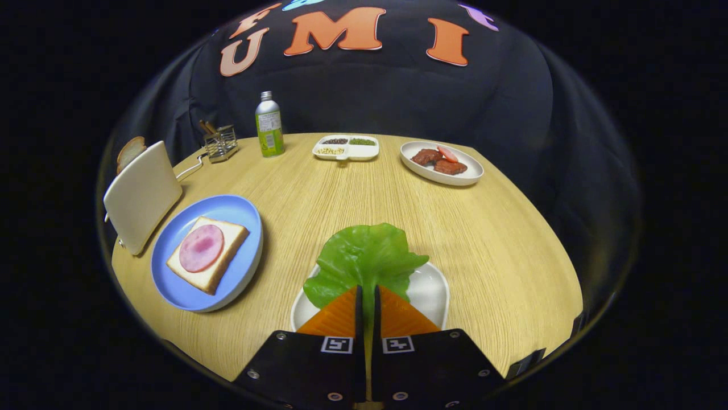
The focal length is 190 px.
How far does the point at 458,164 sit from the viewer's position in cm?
40.2

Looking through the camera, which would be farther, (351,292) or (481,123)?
(481,123)

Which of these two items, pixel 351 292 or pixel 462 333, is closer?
pixel 462 333

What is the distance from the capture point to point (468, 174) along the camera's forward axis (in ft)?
1.291

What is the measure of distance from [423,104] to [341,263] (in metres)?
0.671

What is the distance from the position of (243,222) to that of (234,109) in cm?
79.6

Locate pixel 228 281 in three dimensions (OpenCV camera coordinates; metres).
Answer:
(-0.157, 0.089, 0.150)

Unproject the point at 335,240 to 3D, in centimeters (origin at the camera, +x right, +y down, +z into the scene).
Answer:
(-3.3, 3.1, 17.7)

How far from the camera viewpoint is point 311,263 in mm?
200

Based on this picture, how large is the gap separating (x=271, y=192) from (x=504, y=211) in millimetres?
447

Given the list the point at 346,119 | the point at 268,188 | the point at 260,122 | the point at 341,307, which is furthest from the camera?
the point at 346,119

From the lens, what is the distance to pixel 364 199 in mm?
303

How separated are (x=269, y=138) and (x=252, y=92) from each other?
0.463m

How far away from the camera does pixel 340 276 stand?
154mm

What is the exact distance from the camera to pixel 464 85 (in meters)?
0.454

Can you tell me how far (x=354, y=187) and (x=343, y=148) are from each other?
0.570 ft

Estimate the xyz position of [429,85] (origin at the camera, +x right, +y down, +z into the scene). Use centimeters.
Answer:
(21.2, -51.6, 48.7)

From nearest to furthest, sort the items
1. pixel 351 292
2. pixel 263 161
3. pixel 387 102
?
1. pixel 351 292
2. pixel 263 161
3. pixel 387 102

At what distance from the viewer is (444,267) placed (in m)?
0.204

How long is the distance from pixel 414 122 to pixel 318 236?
2.000 feet

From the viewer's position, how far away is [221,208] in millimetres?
229

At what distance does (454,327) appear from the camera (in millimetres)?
141

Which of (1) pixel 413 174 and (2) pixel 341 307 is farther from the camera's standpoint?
(1) pixel 413 174
